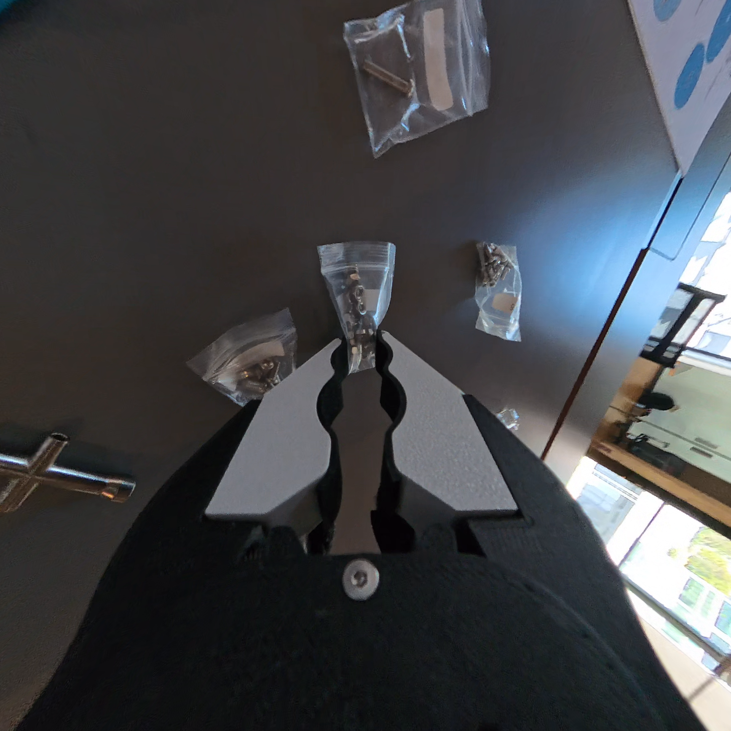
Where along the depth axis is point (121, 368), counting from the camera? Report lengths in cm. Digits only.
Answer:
10.8
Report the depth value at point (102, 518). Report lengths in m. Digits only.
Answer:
0.125
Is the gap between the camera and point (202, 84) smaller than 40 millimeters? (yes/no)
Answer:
No
